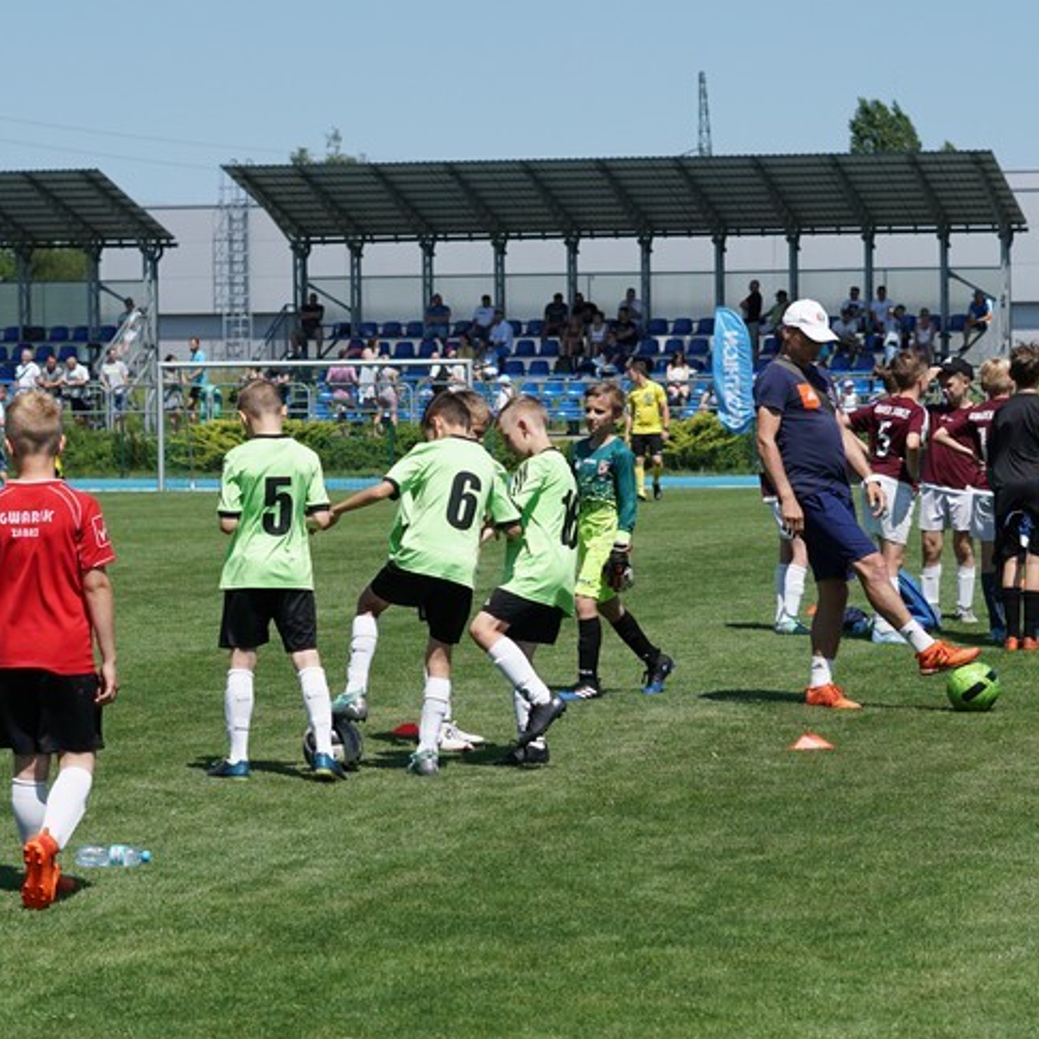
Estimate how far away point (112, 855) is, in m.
9.555
